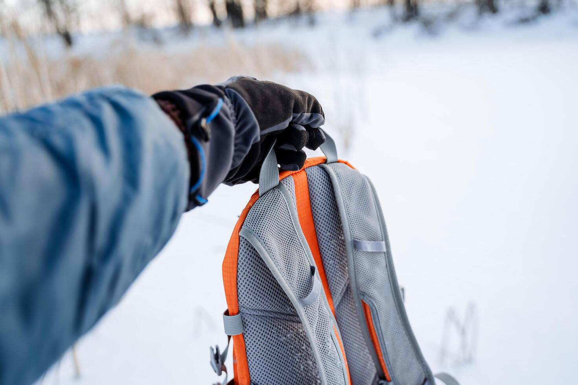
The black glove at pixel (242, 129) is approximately 12.0 centimeters in width.
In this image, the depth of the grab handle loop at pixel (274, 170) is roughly 59.8 centimeters.
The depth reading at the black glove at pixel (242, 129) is 49.3 centimeters.
